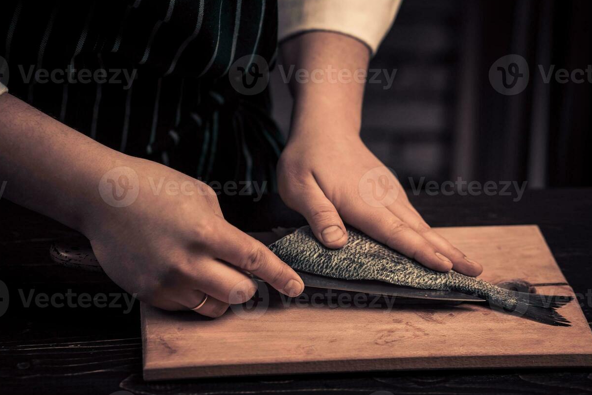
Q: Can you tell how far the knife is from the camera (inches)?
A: The knife is at a depth of 26.7 inches.
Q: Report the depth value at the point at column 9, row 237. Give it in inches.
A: The range from the camera to the point at column 9, row 237 is 31.4 inches.
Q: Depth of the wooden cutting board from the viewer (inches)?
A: The camera depth at the wooden cutting board is 25.8 inches.
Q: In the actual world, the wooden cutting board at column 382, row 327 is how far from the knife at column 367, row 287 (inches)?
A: Between the wooden cutting board at column 382, row 327 and the knife at column 367, row 287, the distance is 1.4 inches.
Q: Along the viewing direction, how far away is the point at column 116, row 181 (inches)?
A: Along the camera's viewing axis, the point at column 116, row 181 is 25.3 inches out.
